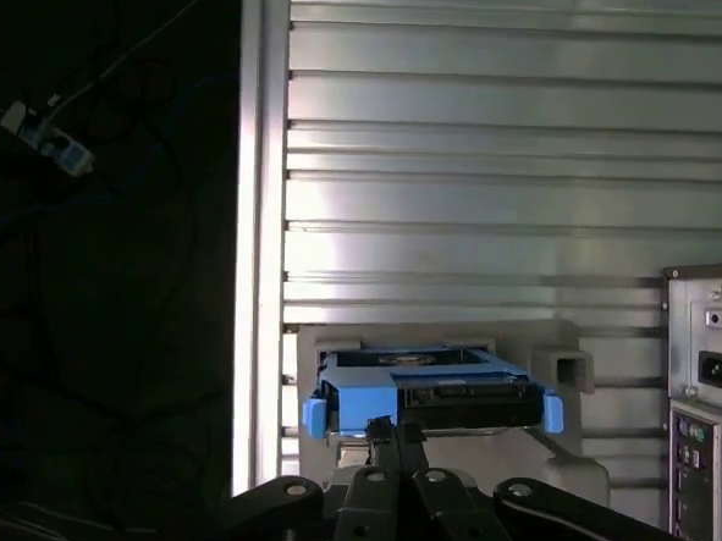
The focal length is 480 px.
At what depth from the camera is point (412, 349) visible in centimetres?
34.6

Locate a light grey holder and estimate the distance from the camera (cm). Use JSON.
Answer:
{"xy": [556, 365], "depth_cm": 33.2}

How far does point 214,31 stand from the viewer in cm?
119.4

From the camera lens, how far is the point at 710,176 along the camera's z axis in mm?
385

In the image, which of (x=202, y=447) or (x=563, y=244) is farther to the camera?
(x=202, y=447)

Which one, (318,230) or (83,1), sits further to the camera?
(83,1)

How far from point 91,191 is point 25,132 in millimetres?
200

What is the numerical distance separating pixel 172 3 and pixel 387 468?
1.374 metres

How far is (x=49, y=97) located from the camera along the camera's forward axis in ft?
3.801

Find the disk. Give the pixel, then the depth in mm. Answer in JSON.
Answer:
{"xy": [428, 391], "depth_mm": 221}

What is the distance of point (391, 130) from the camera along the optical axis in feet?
1.239

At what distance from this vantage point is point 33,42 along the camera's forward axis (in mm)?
1160

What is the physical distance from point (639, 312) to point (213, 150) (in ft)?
3.436

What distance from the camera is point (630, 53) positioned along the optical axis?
385mm

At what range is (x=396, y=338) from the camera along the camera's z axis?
36.9cm

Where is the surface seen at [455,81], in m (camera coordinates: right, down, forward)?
(0.074, -0.150, 0.380)

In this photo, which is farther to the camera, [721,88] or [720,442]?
[721,88]

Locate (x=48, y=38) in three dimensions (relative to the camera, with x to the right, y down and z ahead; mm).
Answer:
(-764, -567, 1164)

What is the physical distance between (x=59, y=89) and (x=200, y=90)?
340 mm
